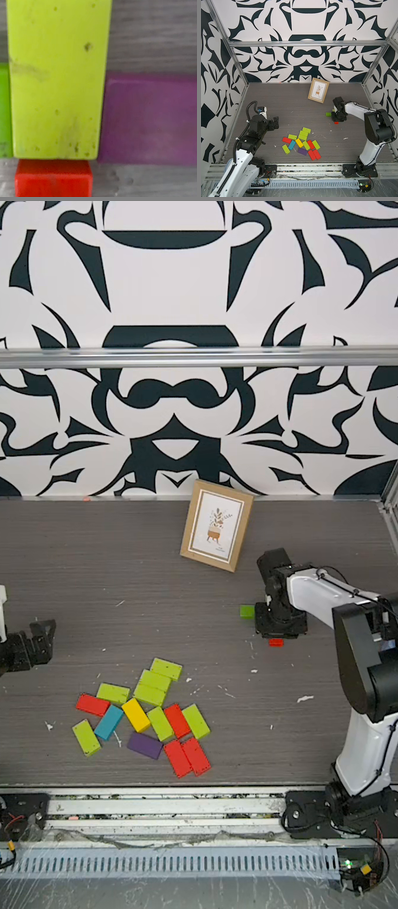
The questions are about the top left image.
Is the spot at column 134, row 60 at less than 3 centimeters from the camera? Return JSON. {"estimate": false}
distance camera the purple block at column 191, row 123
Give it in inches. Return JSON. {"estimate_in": 2.9}
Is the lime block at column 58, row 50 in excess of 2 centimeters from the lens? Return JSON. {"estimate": true}
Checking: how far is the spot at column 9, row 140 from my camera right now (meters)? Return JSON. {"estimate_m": 0.062}
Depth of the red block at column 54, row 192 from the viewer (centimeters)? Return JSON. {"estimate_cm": 7.0}
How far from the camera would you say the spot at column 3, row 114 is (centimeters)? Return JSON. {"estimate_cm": 6.0}
